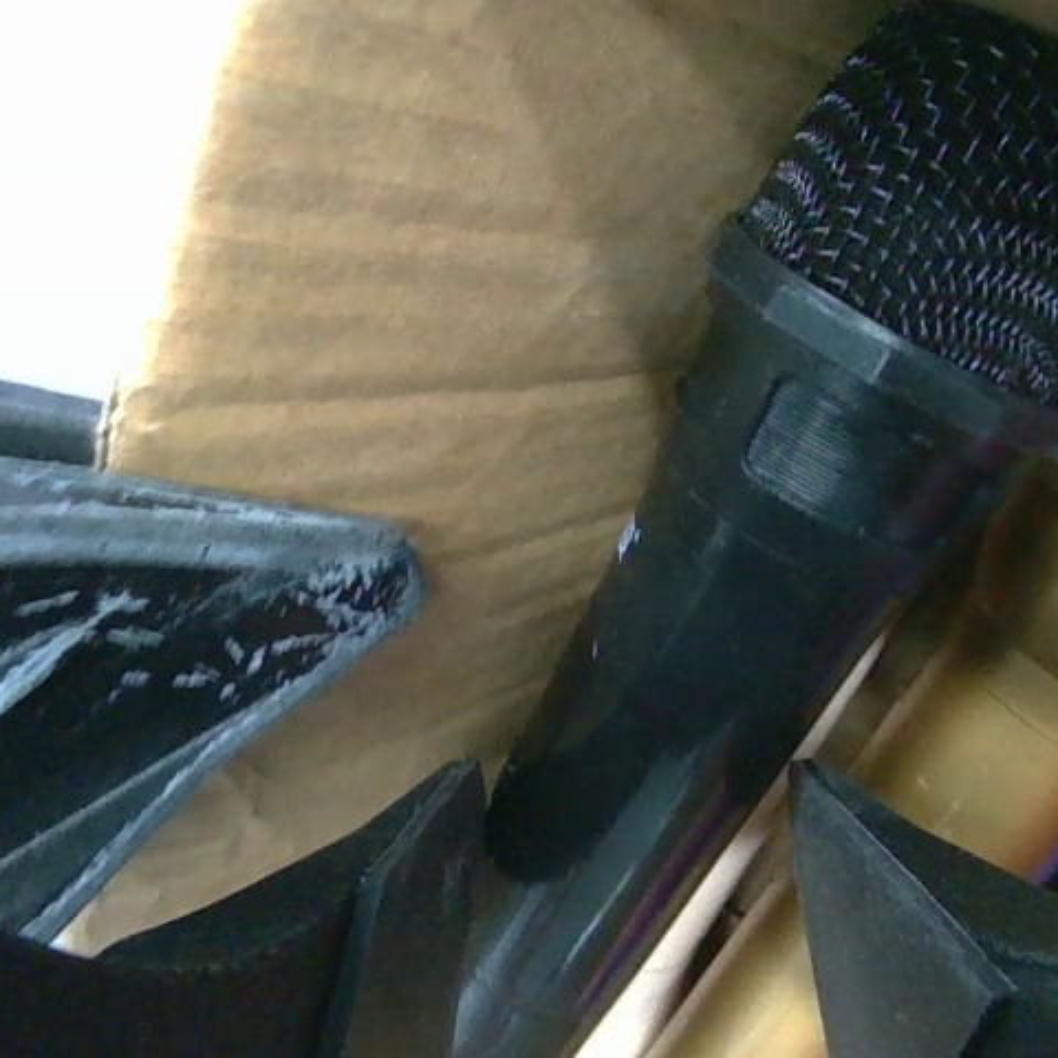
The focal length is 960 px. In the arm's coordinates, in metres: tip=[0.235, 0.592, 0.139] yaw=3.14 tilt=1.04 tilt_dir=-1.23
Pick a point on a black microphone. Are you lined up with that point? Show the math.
Black microphone: at (942, 247)
Spot straight below the gripper: (636, 776)
Gap right in the image ~ 0.059 m
Gap up in the image ~ 0.054 m
Image right, in the arm's axes = (cos(yaw), sin(yaw)) = (cos(3.14), sin(3.14)) = (-1.000, 0.002)
Image up, in the arm's axes = (-sin(yaw), cos(yaw)) = (-0.002, -1.000)
Move = gap right * image right + gap up * image up = 0.059 * (-1.000, 0.002) + 0.054 * (-0.002, -1.000) = (-0.059, -0.054) m
Goal = tip + move = (0.235, 0.592) + (-0.059, -0.054) = (0.176, 0.538) m
Distance to move = sqrt((-0.059)**2 + (-0.054)**2) = 0.080 m
Lined up (within 0.02 m)? 0.080 >= 0.02, so no
